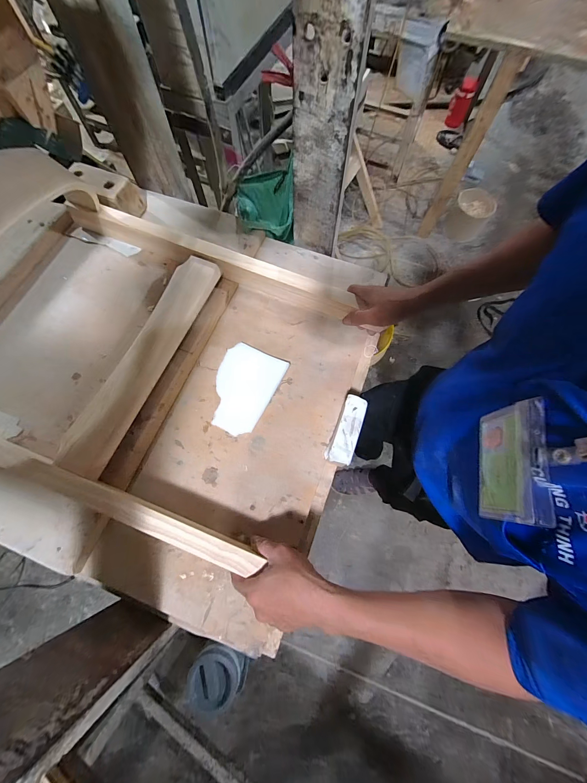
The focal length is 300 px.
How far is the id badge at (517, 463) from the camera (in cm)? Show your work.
Endpoints: (523, 400), (536, 527)
Physical size ≈ 11.4 cm
Apparent size = √((536 − 523)² + (527 − 400)²) = 128 px
Distance = focal length × physical size / apparent size = 300 × 11.4 / 128 = 26.7 cm
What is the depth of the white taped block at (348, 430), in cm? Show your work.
Endpoints: (361, 397), (335, 464)
Physical size ≈ 13.0 cm
Apparent size = √((361 − 335)² + (464 − 397)²) = 72 px
Distance = focal length × physical size / apparent size = 300 × 13.0 / 72 = 54.2 cm
